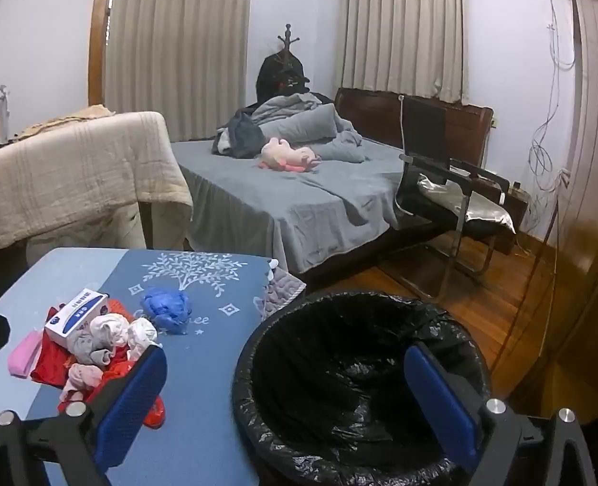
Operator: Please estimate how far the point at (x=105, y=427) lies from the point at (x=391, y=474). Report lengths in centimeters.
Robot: It's about 26.0 centimeters.
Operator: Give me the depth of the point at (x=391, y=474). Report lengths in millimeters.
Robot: 200 millimeters from the camera.
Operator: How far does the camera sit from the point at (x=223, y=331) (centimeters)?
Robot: Somewhere near 40.8 centimeters.
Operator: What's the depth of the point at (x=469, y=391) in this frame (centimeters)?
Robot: The depth is 7.3 centimeters.
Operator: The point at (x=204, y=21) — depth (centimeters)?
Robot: 220.5 centimeters, roughly.
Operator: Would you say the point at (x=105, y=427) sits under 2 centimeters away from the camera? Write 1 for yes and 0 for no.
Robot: 0
